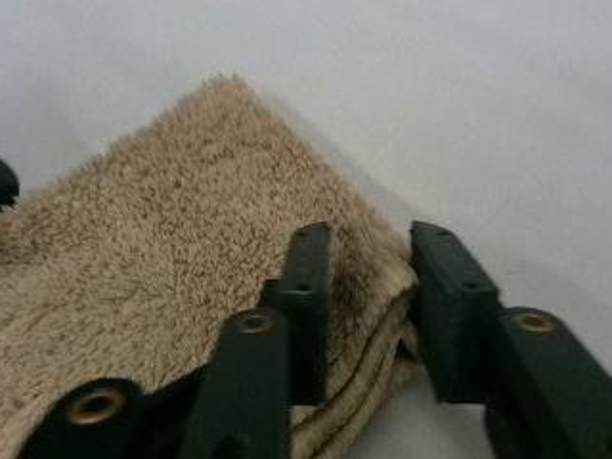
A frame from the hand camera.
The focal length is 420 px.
the spot at pixel (595, 67) to the spot at pixel (370, 108) straight line (centimeters)	8.2
the towel @ (148, 251) camera distance (centimeters)	11.7
the spot at pixel (192, 29) vs the spot at pixel (595, 67) depth delta (centimeters)	6.6
